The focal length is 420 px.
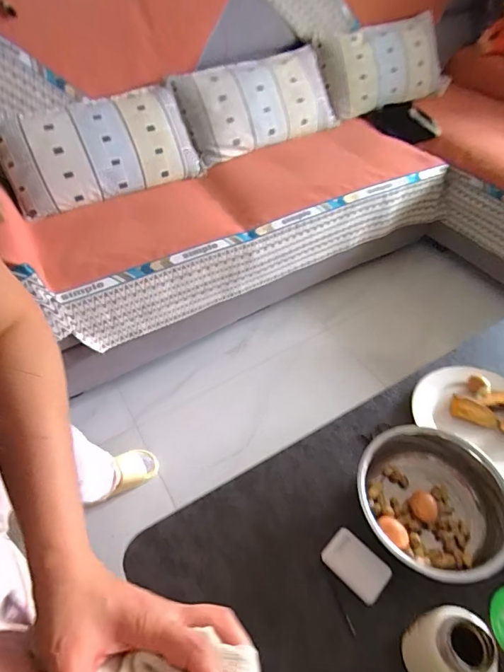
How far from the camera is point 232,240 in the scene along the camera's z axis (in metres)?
1.339

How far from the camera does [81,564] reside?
27.6cm

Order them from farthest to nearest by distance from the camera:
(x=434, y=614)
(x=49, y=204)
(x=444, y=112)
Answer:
(x=444, y=112)
(x=49, y=204)
(x=434, y=614)

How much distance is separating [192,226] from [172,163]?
255 mm

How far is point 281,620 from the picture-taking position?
0.645 metres

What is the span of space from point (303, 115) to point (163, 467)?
4.754 ft

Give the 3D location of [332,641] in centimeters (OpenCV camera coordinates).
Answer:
(11.8, 45.0, 61.8)

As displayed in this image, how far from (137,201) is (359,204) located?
794mm

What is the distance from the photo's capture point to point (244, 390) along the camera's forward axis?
4.842 feet

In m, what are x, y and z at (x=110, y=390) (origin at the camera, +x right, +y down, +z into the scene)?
(-0.476, 0.184, 1.407)

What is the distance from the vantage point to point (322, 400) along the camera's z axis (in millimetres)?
1408

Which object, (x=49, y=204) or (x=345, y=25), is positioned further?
(x=345, y=25)

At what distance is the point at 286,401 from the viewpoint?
56.02 inches

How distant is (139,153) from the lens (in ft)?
4.522

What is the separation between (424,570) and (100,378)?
3.540 feet

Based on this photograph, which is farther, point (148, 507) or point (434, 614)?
point (148, 507)

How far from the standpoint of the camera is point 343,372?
1.458m

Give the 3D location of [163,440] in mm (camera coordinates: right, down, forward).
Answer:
(-282, 331, 1331)

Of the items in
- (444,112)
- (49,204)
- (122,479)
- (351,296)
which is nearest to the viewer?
(122,479)

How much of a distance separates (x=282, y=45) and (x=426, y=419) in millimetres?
1530

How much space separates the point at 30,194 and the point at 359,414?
118.4 cm

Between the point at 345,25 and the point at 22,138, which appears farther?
the point at 345,25

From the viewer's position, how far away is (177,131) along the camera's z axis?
142.1 cm
